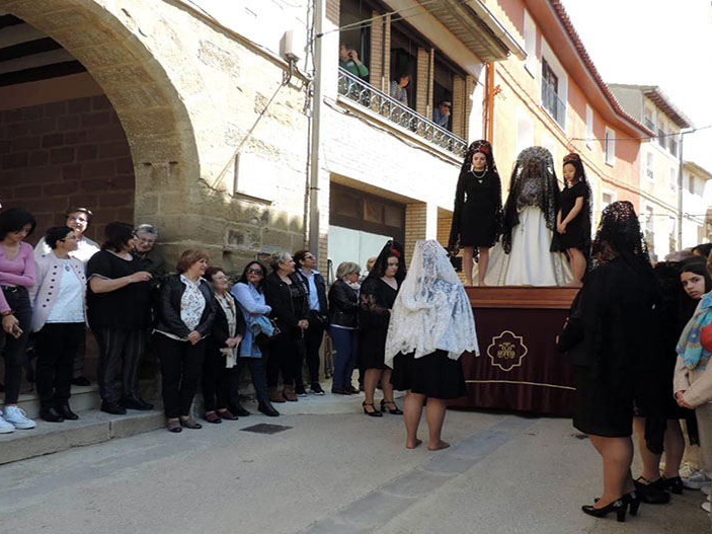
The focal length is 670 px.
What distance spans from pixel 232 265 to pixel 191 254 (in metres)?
1.10

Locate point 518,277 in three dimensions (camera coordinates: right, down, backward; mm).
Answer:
(1801, 112, -7391)

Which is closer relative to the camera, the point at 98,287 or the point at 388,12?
the point at 98,287

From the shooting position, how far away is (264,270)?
279 inches

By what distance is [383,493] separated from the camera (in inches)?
160

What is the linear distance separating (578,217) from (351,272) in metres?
2.53

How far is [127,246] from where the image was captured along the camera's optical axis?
592 cm

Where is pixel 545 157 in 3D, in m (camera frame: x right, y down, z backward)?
(2.10, -1.21, -7.34)

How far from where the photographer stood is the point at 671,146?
29200 millimetres

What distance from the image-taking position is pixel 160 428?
5.91 metres

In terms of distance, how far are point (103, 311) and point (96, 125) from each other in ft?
12.7

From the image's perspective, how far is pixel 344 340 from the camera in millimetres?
7516

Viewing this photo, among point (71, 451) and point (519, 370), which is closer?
point (71, 451)

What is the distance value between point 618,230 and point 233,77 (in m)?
4.67

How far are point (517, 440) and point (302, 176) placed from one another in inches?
164

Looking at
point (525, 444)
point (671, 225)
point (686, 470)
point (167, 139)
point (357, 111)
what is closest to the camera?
point (686, 470)

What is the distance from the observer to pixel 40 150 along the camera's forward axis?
29.9ft

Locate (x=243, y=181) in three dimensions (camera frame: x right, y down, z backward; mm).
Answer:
(-1172, -890, -7108)

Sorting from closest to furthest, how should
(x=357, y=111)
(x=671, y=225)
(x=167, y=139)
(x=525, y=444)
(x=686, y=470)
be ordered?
(x=686, y=470), (x=525, y=444), (x=167, y=139), (x=357, y=111), (x=671, y=225)

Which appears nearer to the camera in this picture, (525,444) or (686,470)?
(686,470)

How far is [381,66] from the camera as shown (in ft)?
35.1

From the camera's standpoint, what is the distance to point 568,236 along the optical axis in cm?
696

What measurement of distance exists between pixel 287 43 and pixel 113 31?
238cm
